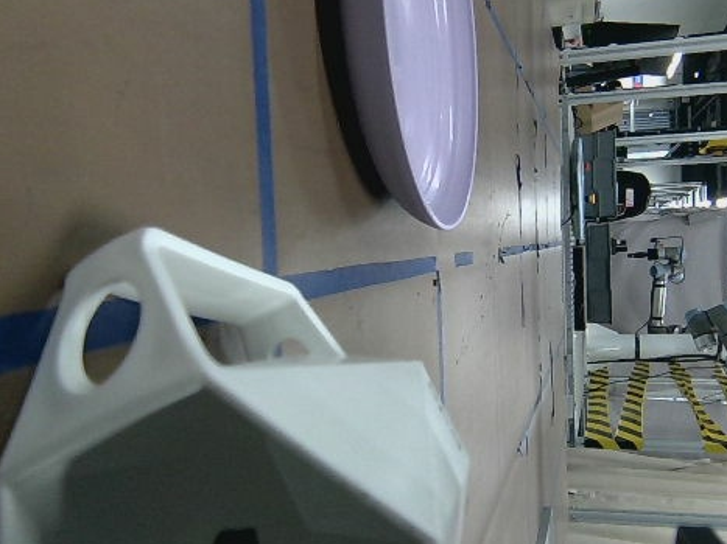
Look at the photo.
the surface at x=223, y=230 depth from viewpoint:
20.4 centimeters
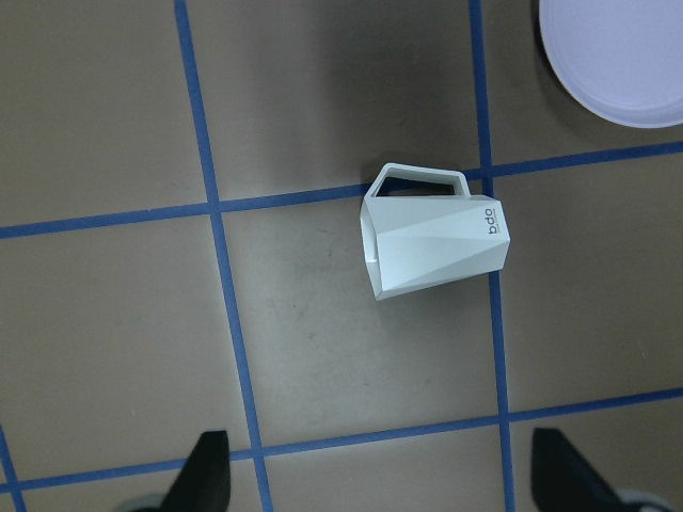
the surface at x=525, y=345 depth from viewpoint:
46.9 centimeters
